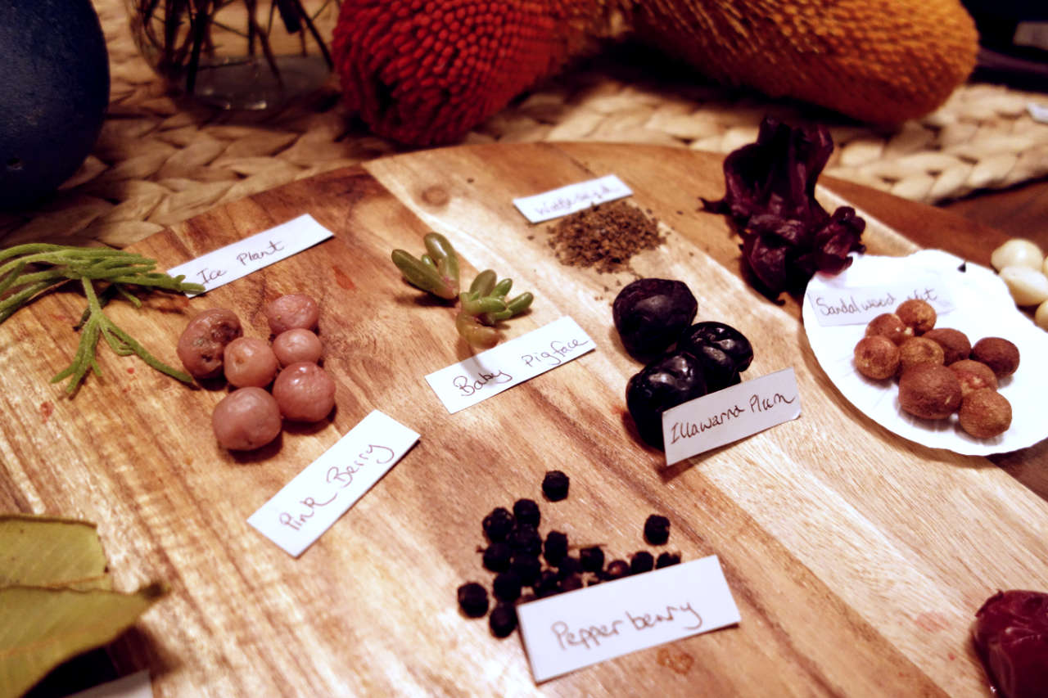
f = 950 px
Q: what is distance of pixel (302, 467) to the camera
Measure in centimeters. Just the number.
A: 21.8
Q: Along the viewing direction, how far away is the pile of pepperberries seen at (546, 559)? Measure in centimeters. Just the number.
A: 20.8
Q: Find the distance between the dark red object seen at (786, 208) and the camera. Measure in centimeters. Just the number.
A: 28.4
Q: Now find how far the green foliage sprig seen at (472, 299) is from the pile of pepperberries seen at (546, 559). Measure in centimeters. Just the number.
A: 6.9
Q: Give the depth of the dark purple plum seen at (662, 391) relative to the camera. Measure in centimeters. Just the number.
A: 22.1
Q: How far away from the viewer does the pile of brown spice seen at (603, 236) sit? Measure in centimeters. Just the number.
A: 28.4
